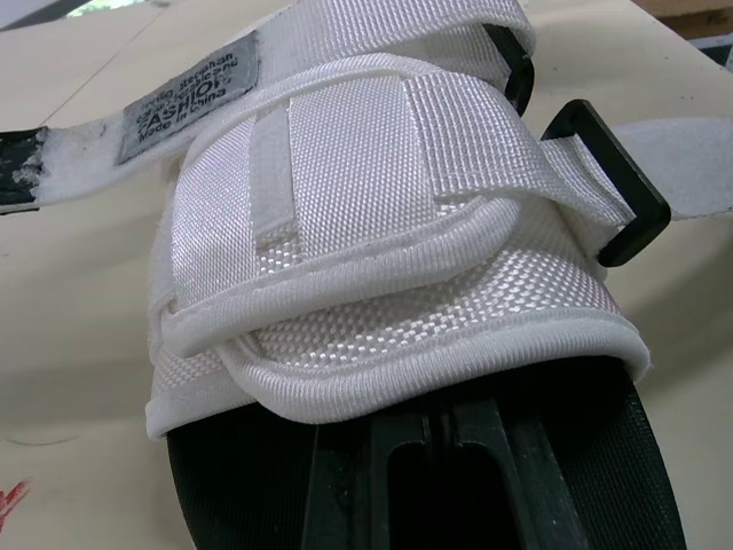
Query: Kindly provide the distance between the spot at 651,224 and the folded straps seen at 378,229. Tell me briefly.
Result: I'd say 0.051 meters.
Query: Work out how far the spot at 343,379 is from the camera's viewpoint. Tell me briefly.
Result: I'd say 0.061 meters.
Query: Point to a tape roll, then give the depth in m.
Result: I'd need a view that shows the tape roll, and this one doesn't.
